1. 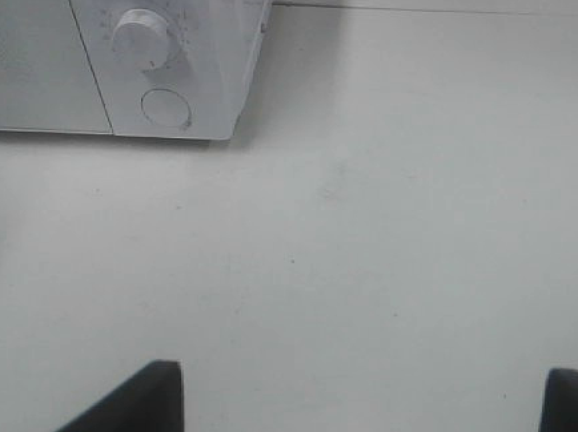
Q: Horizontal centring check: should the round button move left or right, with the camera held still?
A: right
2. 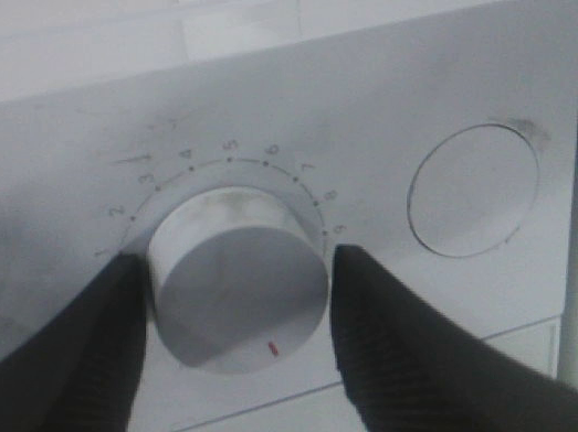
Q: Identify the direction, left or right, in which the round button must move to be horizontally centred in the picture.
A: left
